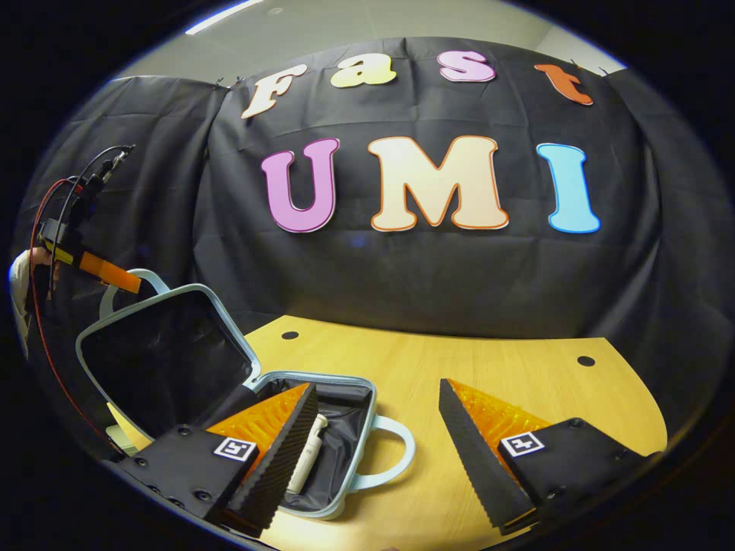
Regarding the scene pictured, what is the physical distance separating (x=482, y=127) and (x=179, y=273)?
124.9 centimetres

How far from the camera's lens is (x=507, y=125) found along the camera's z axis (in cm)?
52.2

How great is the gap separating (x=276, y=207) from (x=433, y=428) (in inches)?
32.12

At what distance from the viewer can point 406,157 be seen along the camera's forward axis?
0.617m

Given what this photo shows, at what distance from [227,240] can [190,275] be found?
263 mm

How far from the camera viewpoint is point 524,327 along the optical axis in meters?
0.617

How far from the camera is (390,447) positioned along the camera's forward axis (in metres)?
0.302

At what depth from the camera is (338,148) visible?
26.18 inches

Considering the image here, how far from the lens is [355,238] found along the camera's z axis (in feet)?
2.335

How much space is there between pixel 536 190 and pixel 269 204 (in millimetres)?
839

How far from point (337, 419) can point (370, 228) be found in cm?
55.2

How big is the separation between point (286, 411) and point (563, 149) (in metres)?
0.897

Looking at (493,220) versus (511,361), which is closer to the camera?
(511,361)

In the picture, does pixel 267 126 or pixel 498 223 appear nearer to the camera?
pixel 498 223

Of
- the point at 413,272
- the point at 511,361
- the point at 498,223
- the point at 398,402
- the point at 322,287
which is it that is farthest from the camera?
the point at 322,287

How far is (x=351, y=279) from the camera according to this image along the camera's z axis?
29.76 inches

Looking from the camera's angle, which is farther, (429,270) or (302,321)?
(302,321)

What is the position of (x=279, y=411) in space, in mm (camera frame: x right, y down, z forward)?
(-49, 83, 108)

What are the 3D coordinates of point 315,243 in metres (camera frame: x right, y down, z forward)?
(-0.162, -0.113, 0.755)

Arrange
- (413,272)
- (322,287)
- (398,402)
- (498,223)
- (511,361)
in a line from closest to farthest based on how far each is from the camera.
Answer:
1. (398,402)
2. (511,361)
3. (498,223)
4. (413,272)
5. (322,287)

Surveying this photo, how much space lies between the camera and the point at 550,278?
0.559 m

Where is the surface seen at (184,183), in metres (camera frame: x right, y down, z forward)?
(-0.781, -0.450, 0.760)

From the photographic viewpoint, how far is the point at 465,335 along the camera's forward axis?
2.279 feet
